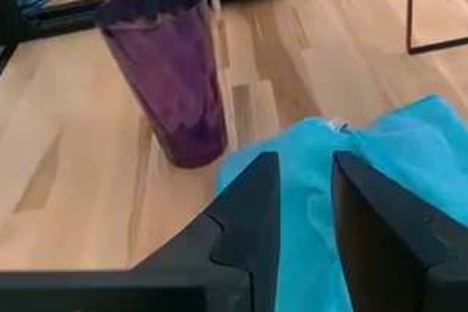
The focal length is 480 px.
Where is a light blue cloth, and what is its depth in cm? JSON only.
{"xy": [420, 142], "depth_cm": 37.9}
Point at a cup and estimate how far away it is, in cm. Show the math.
Pixel: (166, 56)
Opposite edges: (134, 93), (212, 52)
Apparent size = sqrt((212 - 134)**2 + (93 - 52)**2) = 88 px
Actual size ~ 7.3 cm
Distance from the camera = focal length * actual size / apparent size = 480 * 7.3 / 88 = 39.8 cm
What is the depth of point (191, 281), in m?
0.034
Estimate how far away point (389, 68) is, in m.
0.520
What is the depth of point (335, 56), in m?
0.555
